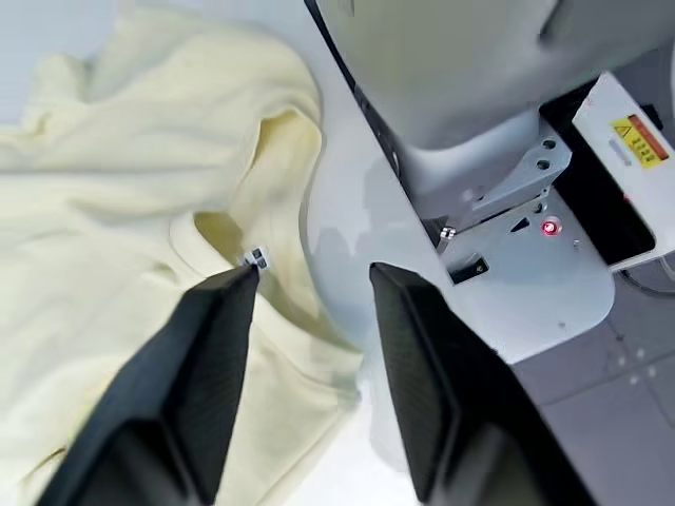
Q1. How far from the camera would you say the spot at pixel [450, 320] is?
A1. 6.4 centimetres

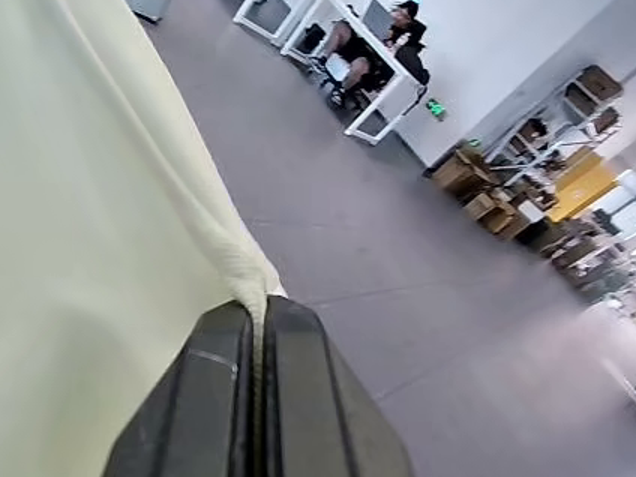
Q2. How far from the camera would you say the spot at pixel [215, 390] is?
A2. 6.3 centimetres

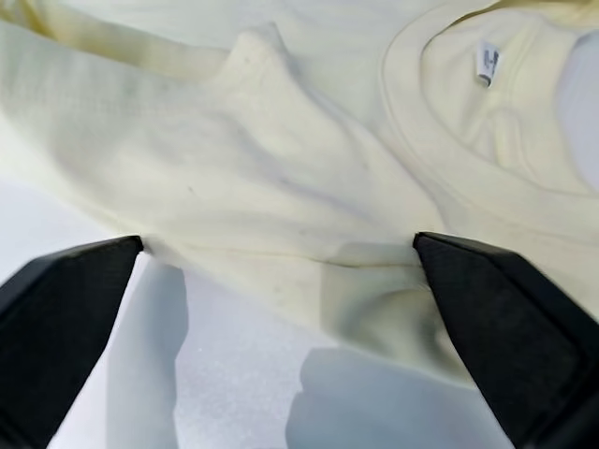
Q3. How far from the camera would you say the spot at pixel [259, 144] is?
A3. 11.3 centimetres

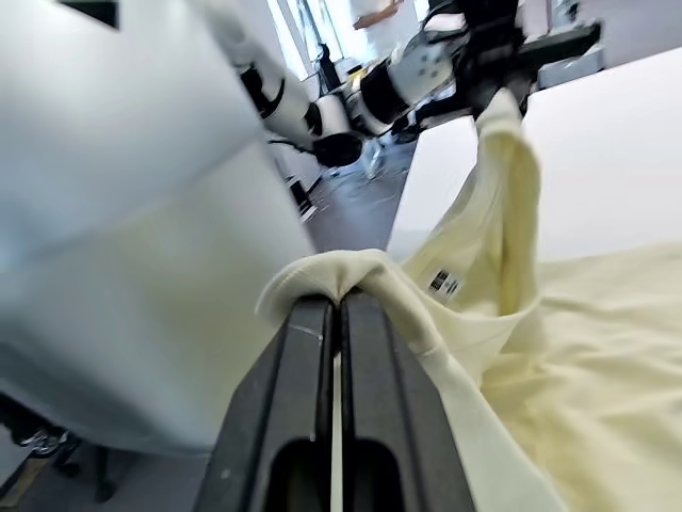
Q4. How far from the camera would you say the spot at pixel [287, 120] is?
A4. 36.8 centimetres

